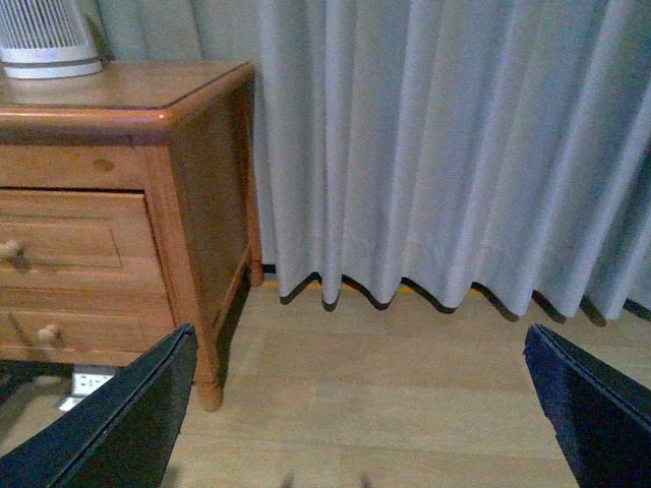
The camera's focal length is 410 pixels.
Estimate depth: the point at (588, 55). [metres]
Roughly 0.620 m
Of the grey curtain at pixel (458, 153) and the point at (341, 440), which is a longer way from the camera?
The grey curtain at pixel (458, 153)
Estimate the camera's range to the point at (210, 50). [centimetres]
Roughly 72.4 cm
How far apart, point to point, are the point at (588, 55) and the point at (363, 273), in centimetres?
Roughly 57.1 cm
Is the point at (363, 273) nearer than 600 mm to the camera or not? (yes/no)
No
